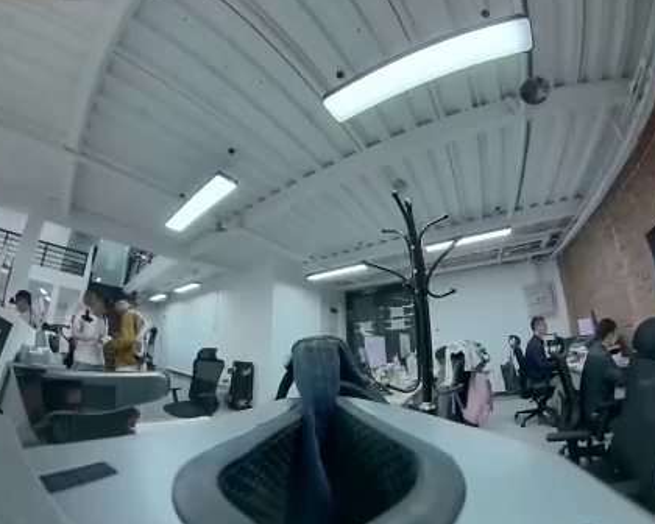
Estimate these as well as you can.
Tell me if point <465, 169> is nearer to the camera than 1 meter. Yes or no?
No
Tell which is farther away: point <234, 323> or the coat rack at <417, 304>.
point <234, 323>
I'm trying to figure out how much farther back point <453, 329> is than point <136, 144>. Any idea? Measure in m. Roughly is fine. Just the number.
2.5
How much farther off is point <150, 312> than point <382, 201>? Measure in m. Roughly is fine. Just the number.
2.6
What's the camera's distance to point <322, 134>? Measure in m. Roughly is fine. Just the number.
2.0
I want to know how far the coat rack at <417, 304> is from point <150, 312>. Measure in m. Roughly is fine. Just the number.
7.2
I need the actual distance from point <453, 329> to point <136, 144>, not the on-screen one. Measure in m. Roughly is fine. Just the number.
5.6
